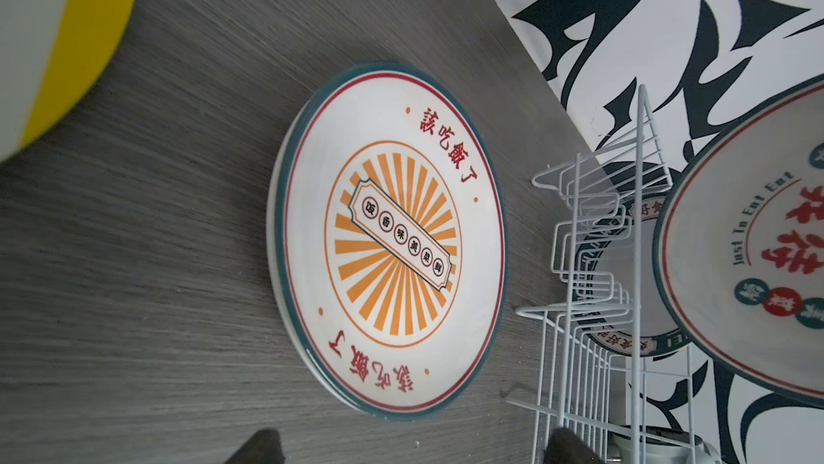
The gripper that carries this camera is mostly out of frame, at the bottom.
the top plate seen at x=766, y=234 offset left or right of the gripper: Right 26 centimetres.
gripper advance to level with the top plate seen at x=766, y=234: 16 centimetres.
